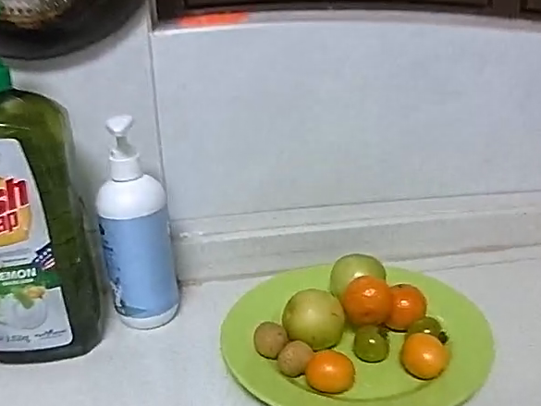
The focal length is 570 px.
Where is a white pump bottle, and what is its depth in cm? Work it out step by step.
Pixel: (133, 230)
Opposite edges: (98, 227), (168, 217)
Size in pixels = sqrt((168 - 98)^2 + (227 - 217)^2) = 71 px
True size: about 5.8 cm
Distance from the camera = focal length * true size / size in pixels = 570 * 5.8 / 71 = 46.6 cm
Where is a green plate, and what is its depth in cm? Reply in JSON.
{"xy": [453, 387], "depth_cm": 39.5}
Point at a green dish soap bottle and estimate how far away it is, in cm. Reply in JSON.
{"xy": [16, 230], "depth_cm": 39.7}
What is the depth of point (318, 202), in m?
0.57
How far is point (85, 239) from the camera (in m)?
0.46
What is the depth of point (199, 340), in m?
0.49
